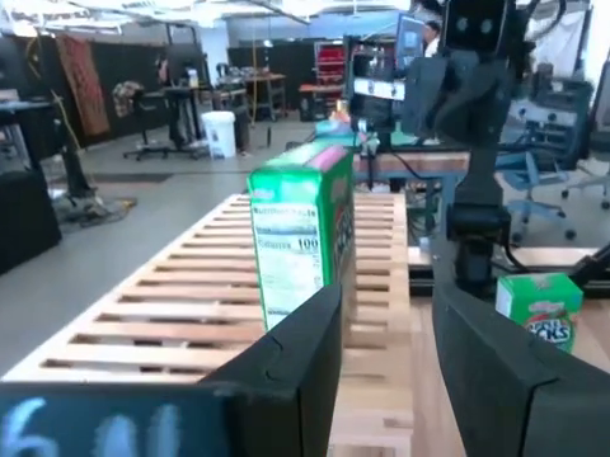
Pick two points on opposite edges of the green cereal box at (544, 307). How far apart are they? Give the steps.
Physical size ≈ 7.9 cm
Endpoints: (496, 298), (575, 314)
Apparent size = √((575 − 496)² + (314 − 298)²) = 81 px
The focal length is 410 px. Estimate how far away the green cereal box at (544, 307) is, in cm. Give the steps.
Depth = focal length × physical size / apparent size = 410 × 7.9 / 81 = 40.0 cm
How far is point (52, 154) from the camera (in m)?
3.554
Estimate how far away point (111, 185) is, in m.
4.558
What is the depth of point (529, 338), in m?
0.074
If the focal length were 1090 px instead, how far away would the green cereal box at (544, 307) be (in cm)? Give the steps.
Depth = focal length × physical size / apparent size = 1090 × 7.9 / 81 = 106.3 cm
